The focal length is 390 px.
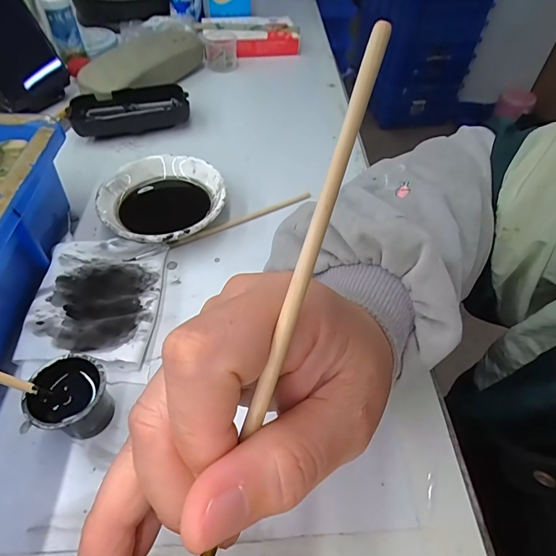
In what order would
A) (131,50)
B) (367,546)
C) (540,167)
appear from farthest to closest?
(131,50)
(540,167)
(367,546)

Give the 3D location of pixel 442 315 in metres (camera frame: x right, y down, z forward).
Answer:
(0.074, 0.017, 0.175)

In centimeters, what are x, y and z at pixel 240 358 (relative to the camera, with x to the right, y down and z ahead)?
(-0.8, 1.8, 8.8)

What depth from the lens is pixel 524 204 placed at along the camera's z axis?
24.0 cm

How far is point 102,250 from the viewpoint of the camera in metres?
0.277

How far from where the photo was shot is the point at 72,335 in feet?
0.770

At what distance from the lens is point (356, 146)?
37.6 centimetres

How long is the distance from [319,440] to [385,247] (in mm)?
101

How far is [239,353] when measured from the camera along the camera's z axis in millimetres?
88

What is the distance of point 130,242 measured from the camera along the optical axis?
279mm

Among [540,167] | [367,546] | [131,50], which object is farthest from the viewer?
[131,50]

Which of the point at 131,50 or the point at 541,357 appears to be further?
the point at 131,50

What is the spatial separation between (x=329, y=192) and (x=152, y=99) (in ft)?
1.240

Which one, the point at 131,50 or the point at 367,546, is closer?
the point at 367,546

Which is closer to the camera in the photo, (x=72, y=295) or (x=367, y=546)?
(x=367, y=546)

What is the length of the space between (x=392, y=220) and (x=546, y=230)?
0.115 metres

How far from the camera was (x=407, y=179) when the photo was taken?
24.1 centimetres

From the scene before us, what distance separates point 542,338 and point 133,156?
0.362 meters

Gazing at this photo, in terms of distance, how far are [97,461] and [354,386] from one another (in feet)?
0.513

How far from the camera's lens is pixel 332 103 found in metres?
0.491

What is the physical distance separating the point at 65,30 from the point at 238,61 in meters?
0.194

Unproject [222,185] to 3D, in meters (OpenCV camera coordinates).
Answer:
(-0.043, -0.072, 0.306)

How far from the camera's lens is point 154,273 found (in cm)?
27.1
